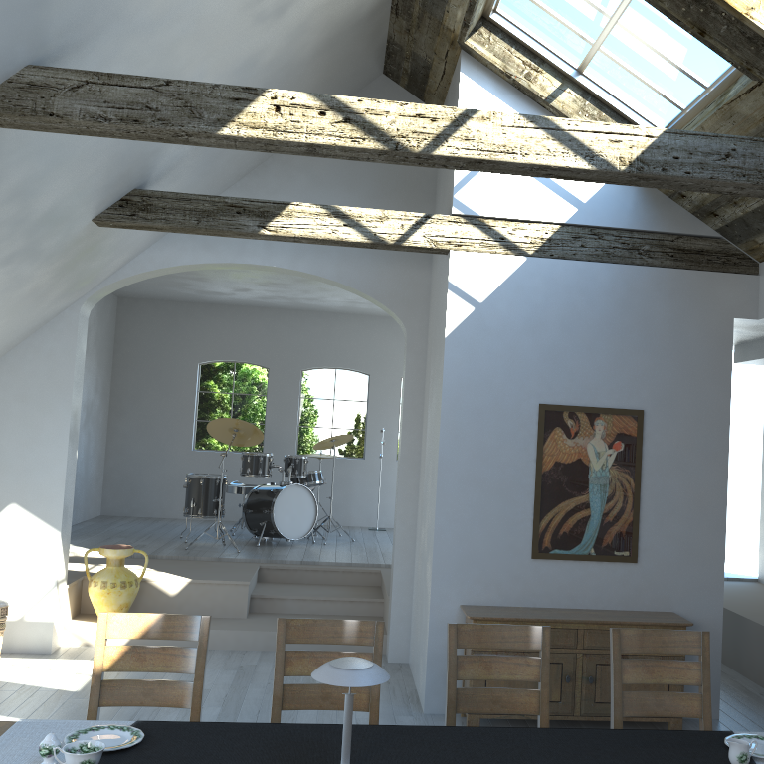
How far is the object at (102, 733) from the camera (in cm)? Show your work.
Edge pixels: (65, 737), (144, 737)
True size ≈ 26.3 cm
Size in pixels = 144 − 65 = 79 px
Focal length ≈ 880 px
Distance = focal length × true size / size in pixels = 880 × 26.3 / 79 = 293.0 cm
